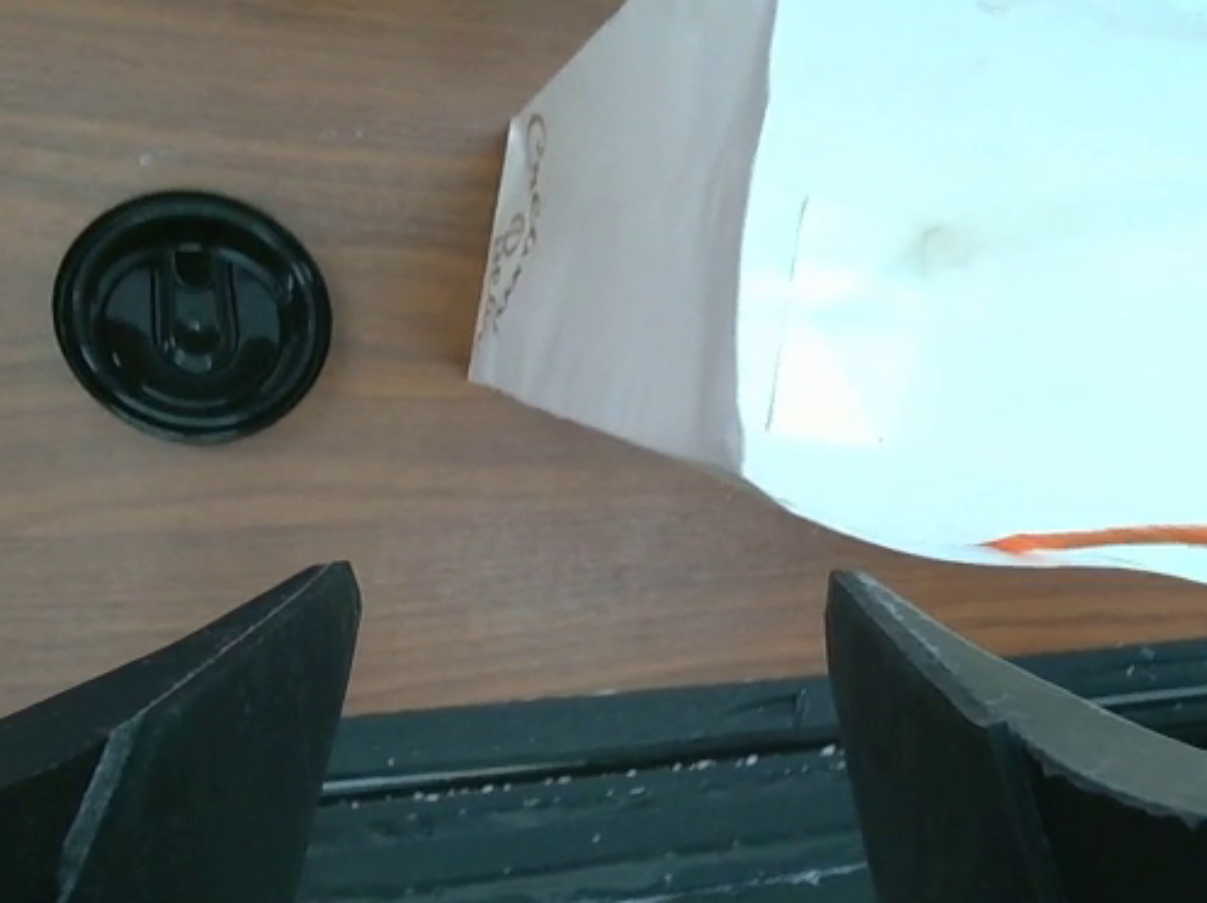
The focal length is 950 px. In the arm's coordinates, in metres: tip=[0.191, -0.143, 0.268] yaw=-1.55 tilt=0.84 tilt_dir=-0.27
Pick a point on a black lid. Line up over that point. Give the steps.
Black lid: at (190, 304)
Going straight down, the gripper lands at: (416, 463)
Gap right in the image ≈ -0.083 m
Gap up in the image ≈ 0.061 m
Image right, in the arm's axes = (cos(yaw), sin(yaw)) = (cos(-1.55), sin(-1.55)) = (0.021, -1.000)
Image up, in the arm's axes = (-sin(yaw), cos(yaw)) = (1.000, 0.021)
Move = gap right · image right + gap up · image up = -0.083 · (0.021, -1.000) + 0.061 · (1.000, 0.021) = (0.059, 0.084) m
Goal = tip + move = (0.191, -0.143) + (0.059, 0.084) = (0.250, -0.059) m
Length of the move = √(0.059² + 0.084²) = 0.103 m
Lined up already (within 0.02 m)? 0.103 ≥ 0.02, so no
